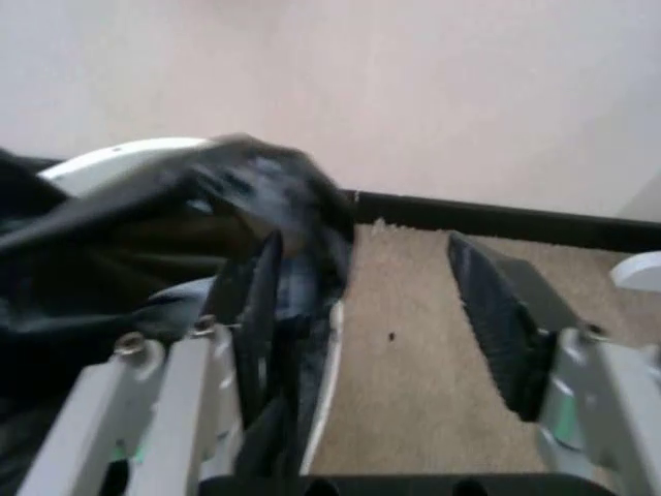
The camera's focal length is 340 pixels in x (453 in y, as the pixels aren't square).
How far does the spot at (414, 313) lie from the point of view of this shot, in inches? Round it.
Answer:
In camera coordinates, the spot at (414, 313) has a depth of 21 inches.
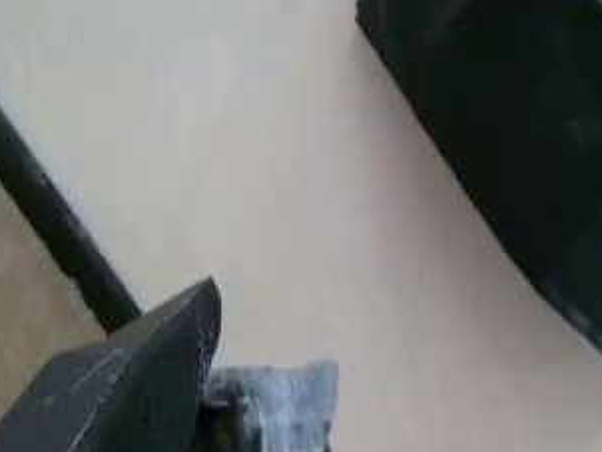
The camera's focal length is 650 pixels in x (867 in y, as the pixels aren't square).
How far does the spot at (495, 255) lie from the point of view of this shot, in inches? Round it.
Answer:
In camera coordinates, the spot at (495, 255) has a depth of 19 inches.
